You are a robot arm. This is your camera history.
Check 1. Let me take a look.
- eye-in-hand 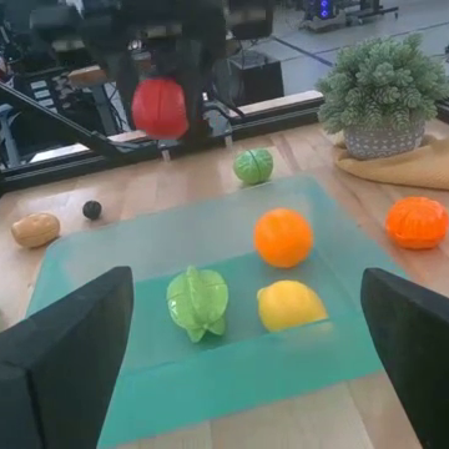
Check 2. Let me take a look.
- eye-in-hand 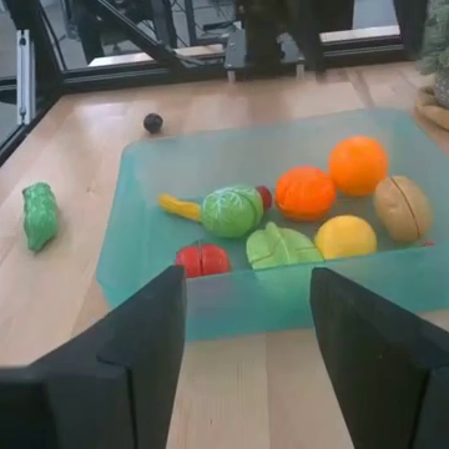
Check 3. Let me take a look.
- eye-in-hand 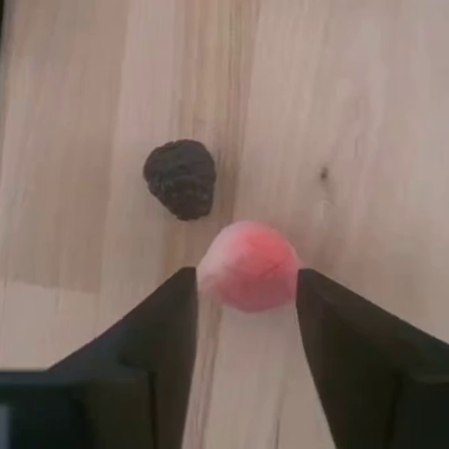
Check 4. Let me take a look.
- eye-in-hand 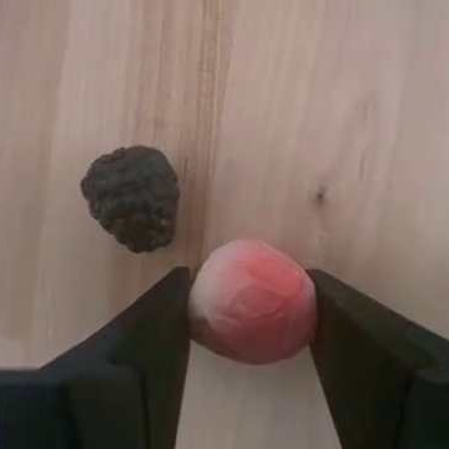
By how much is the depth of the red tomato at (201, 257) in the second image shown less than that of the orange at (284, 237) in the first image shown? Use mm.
72

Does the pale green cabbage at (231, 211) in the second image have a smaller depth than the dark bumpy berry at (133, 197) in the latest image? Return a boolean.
False

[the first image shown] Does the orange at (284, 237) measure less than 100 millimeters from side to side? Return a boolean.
True

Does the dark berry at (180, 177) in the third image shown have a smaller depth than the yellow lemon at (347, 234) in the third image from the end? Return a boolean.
True

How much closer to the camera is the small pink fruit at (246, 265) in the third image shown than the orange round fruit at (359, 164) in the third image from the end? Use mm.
225

